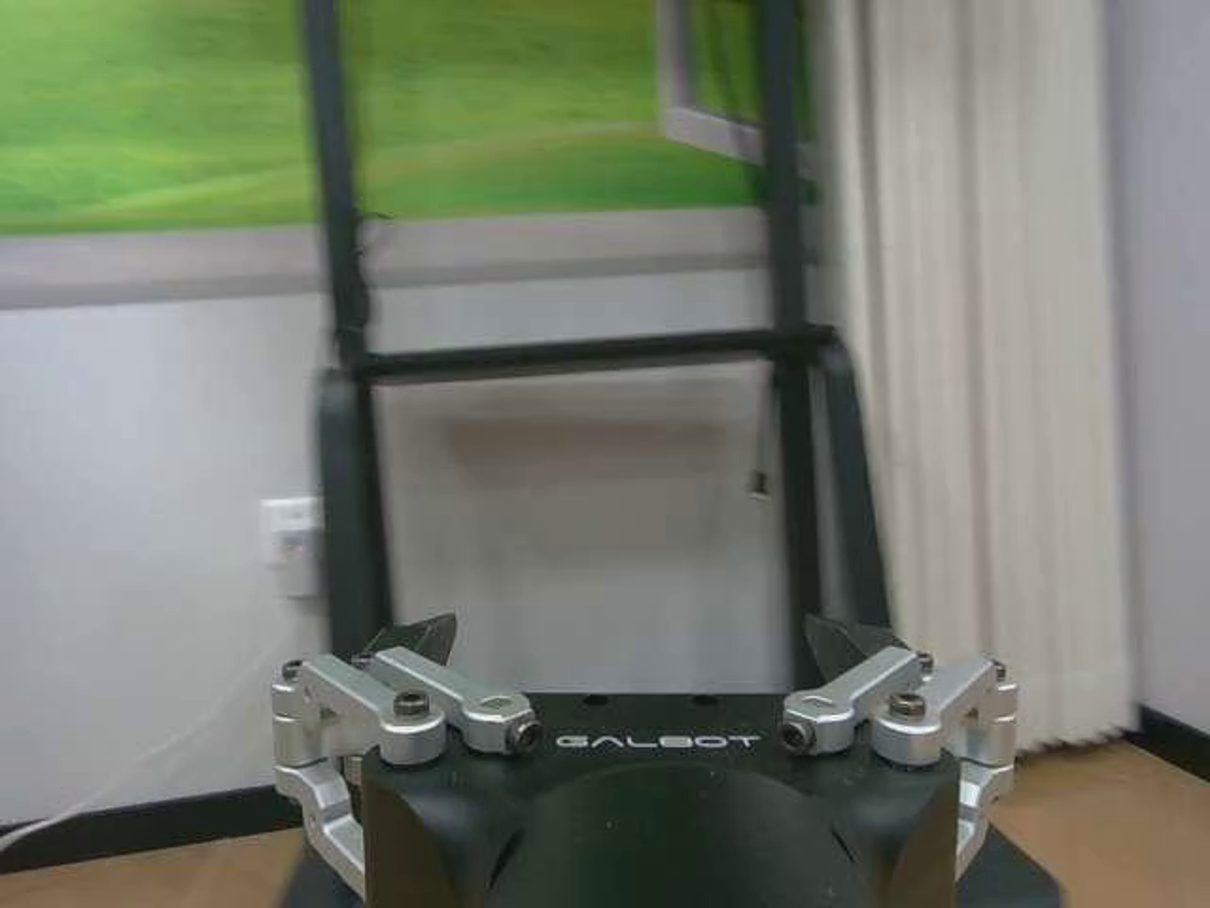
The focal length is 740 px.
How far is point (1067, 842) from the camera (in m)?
0.83
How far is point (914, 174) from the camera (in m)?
0.90
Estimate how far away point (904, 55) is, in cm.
88.6
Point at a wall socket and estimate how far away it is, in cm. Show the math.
Pixel: (292, 521)
Edges: (292, 498), (292, 596)
Apparent size = 596 - 498 = 98 px
True size ≈ 12.3 cm
Depth = focal length * true size / apparent size = 740 * 12.3 / 98 = 92.9 cm
